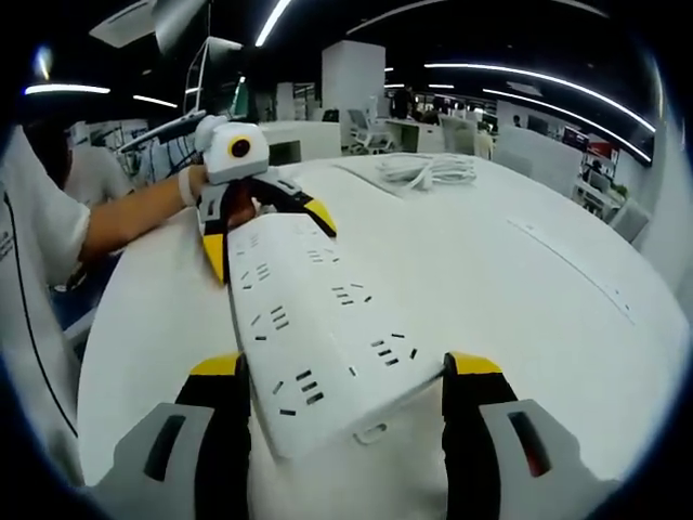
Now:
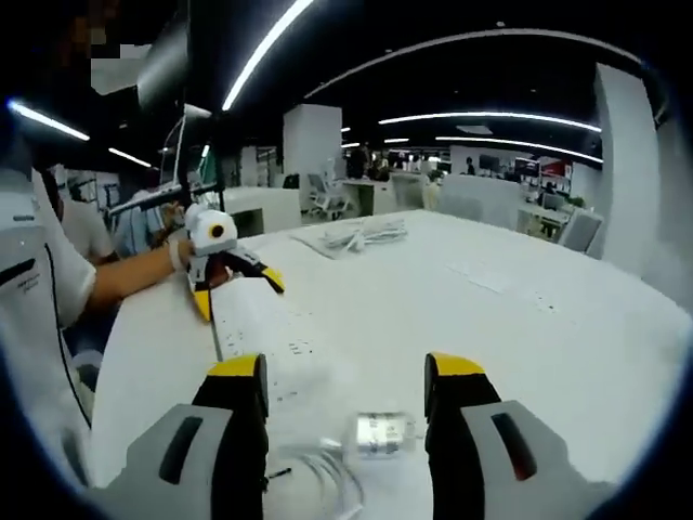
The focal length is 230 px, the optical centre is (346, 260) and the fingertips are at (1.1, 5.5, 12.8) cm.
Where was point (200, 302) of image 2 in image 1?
[211, 250]
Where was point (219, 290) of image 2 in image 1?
[240, 232]
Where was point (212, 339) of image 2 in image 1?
[227, 298]
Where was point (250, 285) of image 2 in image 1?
[286, 223]
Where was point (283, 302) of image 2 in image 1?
[332, 247]
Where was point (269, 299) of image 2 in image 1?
[312, 243]
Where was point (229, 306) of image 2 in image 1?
[253, 252]
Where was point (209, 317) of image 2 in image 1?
[223, 271]
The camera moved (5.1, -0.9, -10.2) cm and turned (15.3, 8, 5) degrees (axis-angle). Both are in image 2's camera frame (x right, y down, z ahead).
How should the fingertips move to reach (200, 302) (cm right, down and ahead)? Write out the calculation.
Match in image 1: (211, 250)
Lens distortion: too large to triangulate
Depth by eye: about 27.4 cm
Right of the camera: about -20.6 cm
Down from the camera: about 6.0 cm
Offset = (right, down, depth) - fingertips = (-20.6, 6.0, 27.4) - (1.1, 5.5, 12.8) = (-21.7, 0.5, 14.6) cm
Between the fingers? no
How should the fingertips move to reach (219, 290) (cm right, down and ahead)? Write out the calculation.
Match in image 1: (240, 232)
Lens distortion: too large to triangulate
Depth by eye: about 29.9 cm
Right of the camera: about -18.7 cm
Down from the camera: about 4.5 cm
Offset = (right, down, depth) - fingertips = (-18.7, 4.5, 29.9) - (1.1, 5.5, 12.8) = (-19.8, -1.0, 17.1) cm
Between the fingers? no
